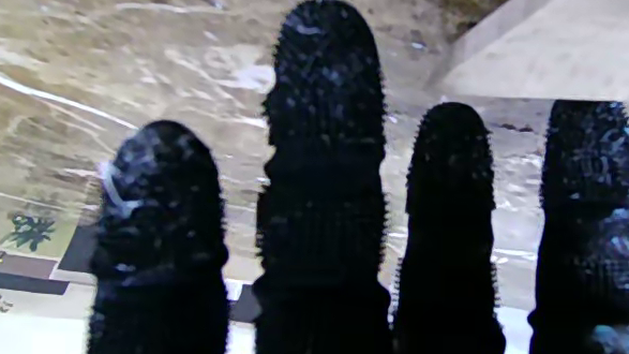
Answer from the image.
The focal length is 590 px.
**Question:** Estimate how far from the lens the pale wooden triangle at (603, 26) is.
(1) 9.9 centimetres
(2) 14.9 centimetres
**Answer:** (1) 9.9 centimetres

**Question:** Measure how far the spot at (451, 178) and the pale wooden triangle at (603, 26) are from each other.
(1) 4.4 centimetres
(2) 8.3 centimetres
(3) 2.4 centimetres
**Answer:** (1) 4.4 centimetres

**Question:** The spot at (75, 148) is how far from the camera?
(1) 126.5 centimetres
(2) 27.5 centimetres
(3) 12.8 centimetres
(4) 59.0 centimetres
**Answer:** (2) 27.5 centimetres

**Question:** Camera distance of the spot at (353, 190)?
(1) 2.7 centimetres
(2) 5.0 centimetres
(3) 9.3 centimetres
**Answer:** (3) 9.3 centimetres

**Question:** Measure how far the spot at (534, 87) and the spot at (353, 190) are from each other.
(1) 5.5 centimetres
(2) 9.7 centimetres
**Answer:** (1) 5.5 centimetres

